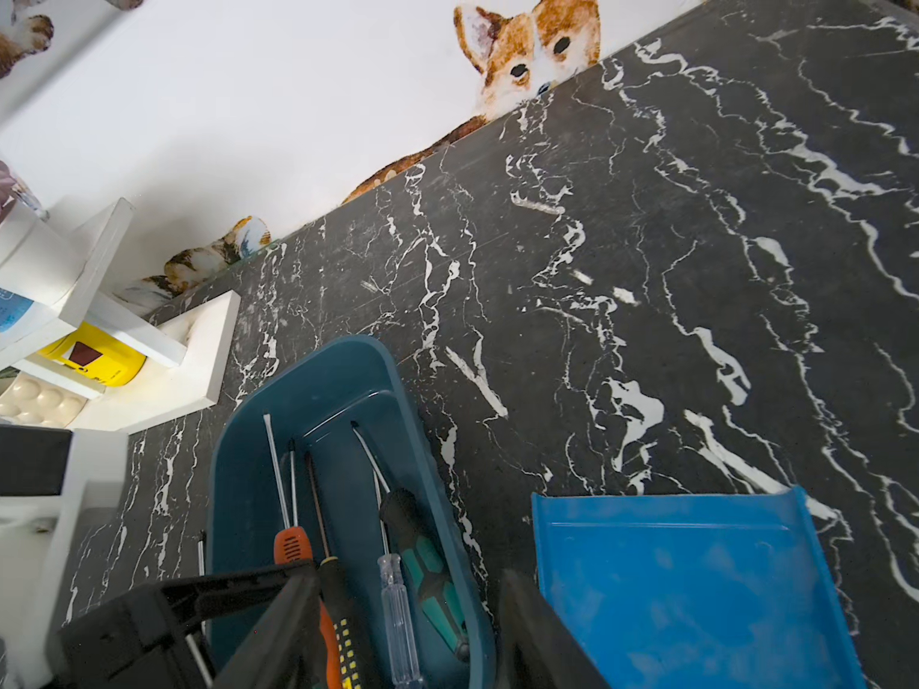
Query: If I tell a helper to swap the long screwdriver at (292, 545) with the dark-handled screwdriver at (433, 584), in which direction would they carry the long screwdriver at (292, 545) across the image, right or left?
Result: right
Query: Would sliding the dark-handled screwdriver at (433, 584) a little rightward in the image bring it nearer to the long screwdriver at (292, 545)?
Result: no
